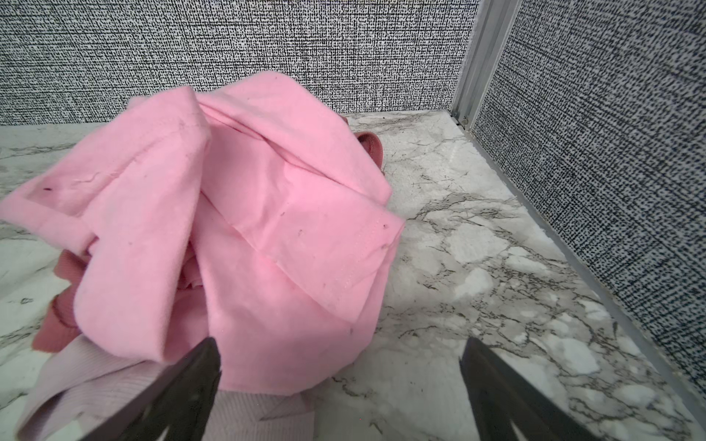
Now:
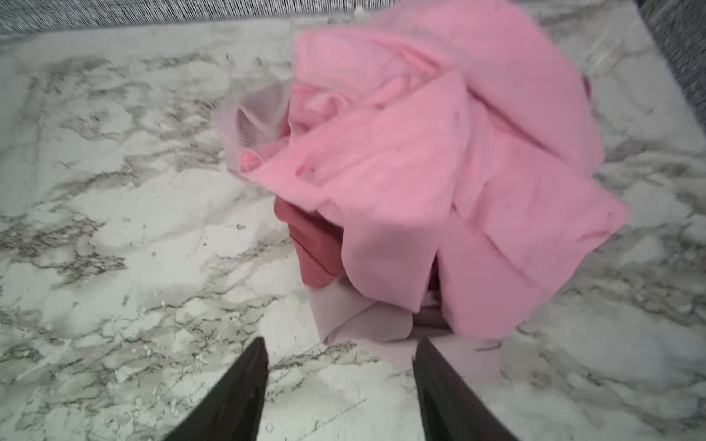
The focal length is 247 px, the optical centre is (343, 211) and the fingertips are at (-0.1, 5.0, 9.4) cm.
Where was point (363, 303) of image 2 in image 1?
[104, 366]
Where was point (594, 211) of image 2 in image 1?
[372, 226]
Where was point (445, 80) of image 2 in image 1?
[170, 96]
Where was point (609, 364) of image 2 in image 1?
[451, 423]
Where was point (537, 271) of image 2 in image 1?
[331, 297]
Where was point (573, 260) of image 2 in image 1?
[365, 279]
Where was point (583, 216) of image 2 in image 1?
[364, 232]
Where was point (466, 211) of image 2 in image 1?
[257, 240]
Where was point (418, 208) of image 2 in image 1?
[145, 215]
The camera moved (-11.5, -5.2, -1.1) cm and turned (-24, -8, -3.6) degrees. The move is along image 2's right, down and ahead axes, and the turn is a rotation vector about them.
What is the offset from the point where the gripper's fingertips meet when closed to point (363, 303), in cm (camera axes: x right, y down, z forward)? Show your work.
Match in image 1: (104, 366)
Lens distortion: small
Corrected for the turn = (104, 366) rotated by (24, 8, 3.6) degrees = (183, 227)
Shift in x = 183 − 363 = -180 px
Pixels from centre = 183 − 343 = -160 px
Depth = (focal length × move right − pixels from centre × move ahead) ÷ shift = (247 × (-11.5) − (-160) × (-1.1)) ÷ (-180) = (-2840.5 − 176) ÷ (-180) = -3016.5 ÷ (-180) = 16.8 cm
Right of the camera ≈ 1.4 cm
Down from the camera ≈ 5.9 cm
From the fingertips = (right, down, depth) − fingertips = (1.4, 5.9, 16.8) − (-0.1, 5.0, 9.4) = (1.5, 0.9, 7.4) cm
Would the fingertips close on that exact spot? no
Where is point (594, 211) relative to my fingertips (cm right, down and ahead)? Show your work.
Match in image 1: (372, 226)
Lens distortion: small
Corrected for the turn = (372, 226) rotated by (24, 8, 3.6) degrees = (414, 121)
Shift in x = 414 − 594 = -180 px
Pixels from centre = 414 − 343 = 71 px
Depth = (focal length × move right − pixels from centre × move ahead) ÷ shift = (247 × (-11.5) − 71 × (-1.1)) ÷ (-180) = (-2840.5 − (-78.1)) ÷ (-180) = -2762.4 ÷ (-180) = 15.3 cm
Right of the camera = (x − centre x) × depth ÷ focal length = (594 − 343) × 15.3 ÷ 247 = 15.5 cm
Down from the camera = (y − centre y) × depth ÷ focal length = (211 − 211) × 15.3 ÷ 247 = 0.0 cm
From the fingertips = (right, down, depth) − fingertips = (15.5, 0.0, 15.3) − (-0.1, 5.0, 9.4) = (15.6, -5.0, 5.9) cm
Would the fingertips close on that exact spot? no
